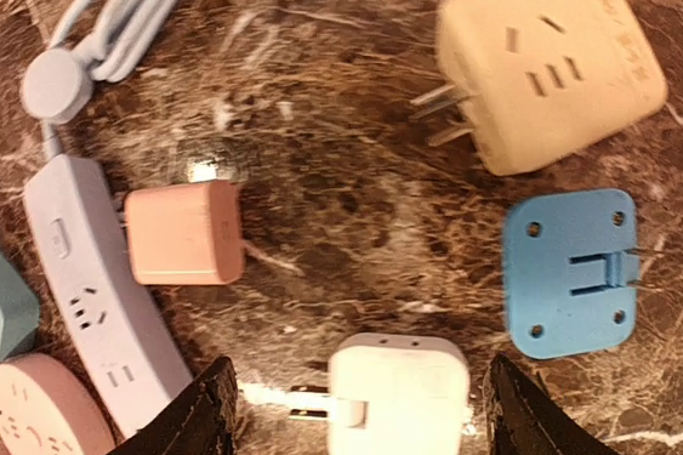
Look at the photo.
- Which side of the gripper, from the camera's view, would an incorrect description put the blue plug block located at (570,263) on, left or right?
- left
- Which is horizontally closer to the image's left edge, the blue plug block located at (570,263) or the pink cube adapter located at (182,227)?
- the pink cube adapter
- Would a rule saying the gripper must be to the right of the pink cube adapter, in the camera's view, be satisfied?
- yes
